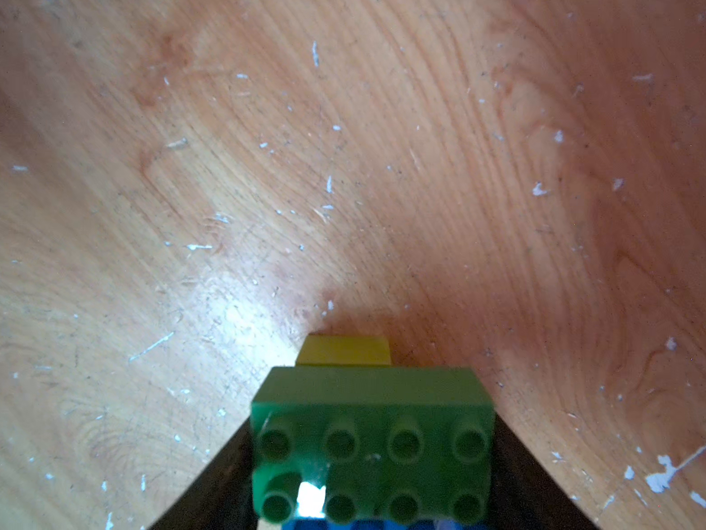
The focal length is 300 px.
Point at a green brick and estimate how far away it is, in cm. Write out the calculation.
Position in the image: (381, 433)
Opposite edges: (254, 444), (489, 445)
Size in the image = √((489 - 254)² + (445 - 444)²) = 235 px
Actual size ≈ 5.4 cm
Depth = focal length · actual size / size in the image = 300 · 5.4 / 235 = 6.9 cm
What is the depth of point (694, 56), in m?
0.103
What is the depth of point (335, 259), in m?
0.115
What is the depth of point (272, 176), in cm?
11.1
